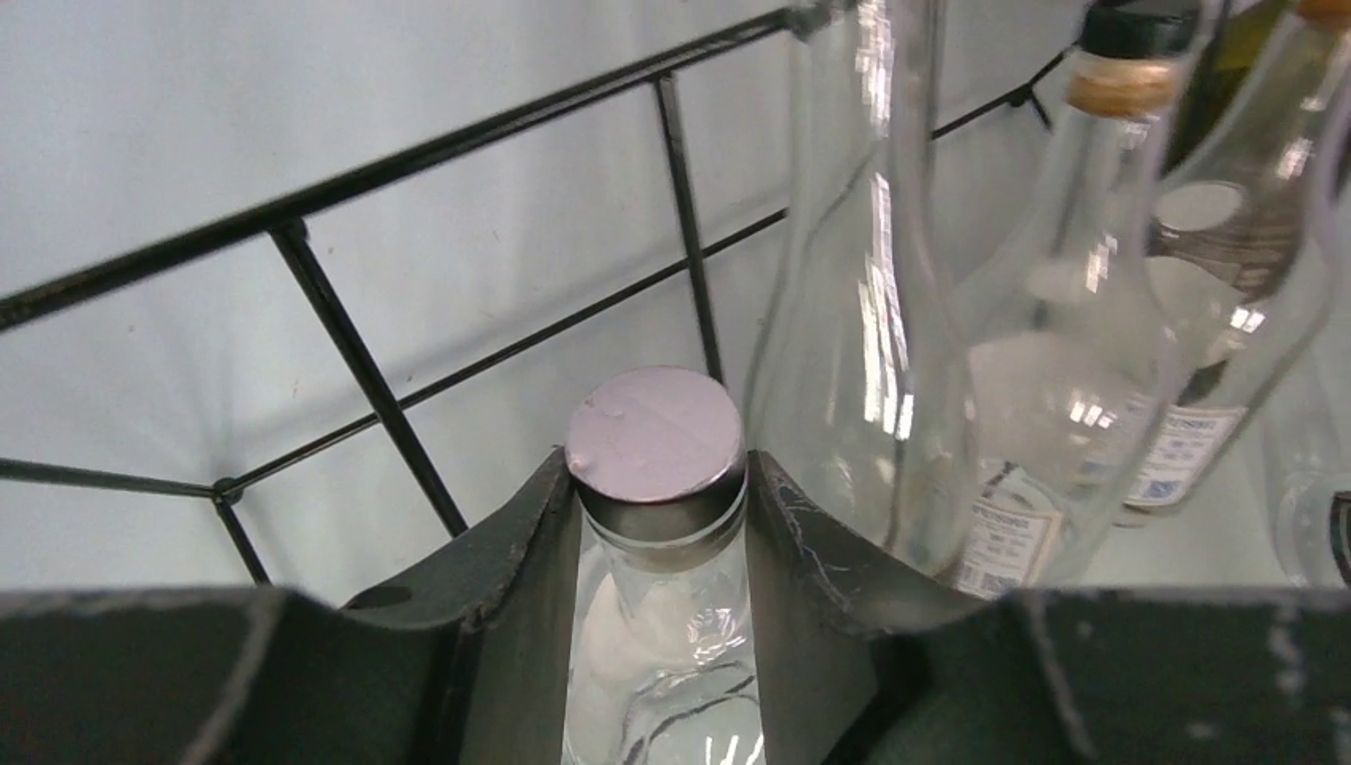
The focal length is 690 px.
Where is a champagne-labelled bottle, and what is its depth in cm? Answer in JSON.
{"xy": [1076, 373], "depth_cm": 23.6}
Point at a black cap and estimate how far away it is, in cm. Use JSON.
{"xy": [1123, 39], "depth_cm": 17.5}
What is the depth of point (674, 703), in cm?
31.8
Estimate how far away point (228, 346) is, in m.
0.299
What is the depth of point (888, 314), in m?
0.185
